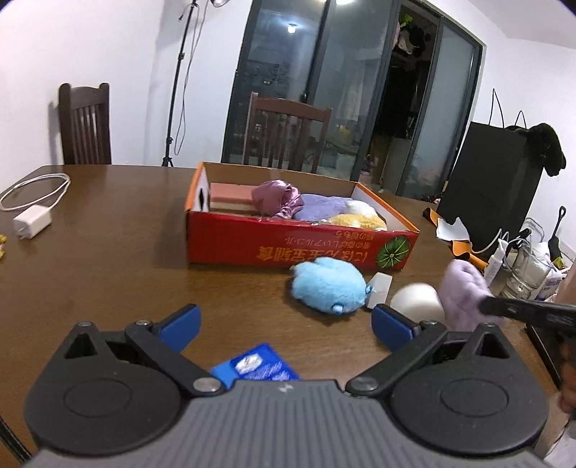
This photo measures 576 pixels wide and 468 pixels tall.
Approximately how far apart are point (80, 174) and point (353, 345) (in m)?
0.682

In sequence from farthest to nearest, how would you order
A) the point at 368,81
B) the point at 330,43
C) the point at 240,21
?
1. the point at 368,81
2. the point at 330,43
3. the point at 240,21

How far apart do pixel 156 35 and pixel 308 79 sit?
1.210 meters

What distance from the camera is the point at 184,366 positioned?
6.8cm

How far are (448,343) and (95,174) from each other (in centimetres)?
71.0

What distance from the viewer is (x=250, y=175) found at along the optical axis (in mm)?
504

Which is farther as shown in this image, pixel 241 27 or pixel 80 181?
pixel 241 27

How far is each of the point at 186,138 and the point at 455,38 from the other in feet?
9.073

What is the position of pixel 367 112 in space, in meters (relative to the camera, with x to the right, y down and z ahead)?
(0.694, -1.116, 2.068)

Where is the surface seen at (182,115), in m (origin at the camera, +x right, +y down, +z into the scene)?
(-0.737, -0.880, 1.642)

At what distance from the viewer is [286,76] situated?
181.5 cm

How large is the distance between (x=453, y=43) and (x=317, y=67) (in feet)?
5.169

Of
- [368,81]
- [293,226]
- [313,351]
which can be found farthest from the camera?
[368,81]

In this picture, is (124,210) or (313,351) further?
(124,210)

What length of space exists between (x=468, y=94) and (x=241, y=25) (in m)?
2.316

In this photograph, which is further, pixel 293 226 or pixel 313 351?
pixel 293 226

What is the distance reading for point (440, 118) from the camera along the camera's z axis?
7.118 feet

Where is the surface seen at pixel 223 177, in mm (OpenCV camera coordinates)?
(-121, -121, 492)

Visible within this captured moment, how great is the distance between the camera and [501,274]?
0.488 meters

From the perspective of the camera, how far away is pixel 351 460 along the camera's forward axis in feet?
0.119

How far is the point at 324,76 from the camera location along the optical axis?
6.102ft

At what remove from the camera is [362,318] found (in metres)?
0.296

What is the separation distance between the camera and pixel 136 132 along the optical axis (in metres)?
1.471
